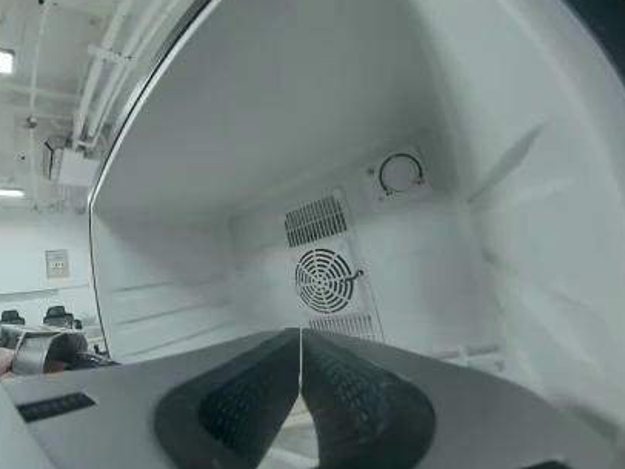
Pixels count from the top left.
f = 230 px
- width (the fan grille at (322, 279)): 3.2in.
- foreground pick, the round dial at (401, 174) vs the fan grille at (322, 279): The round dial.
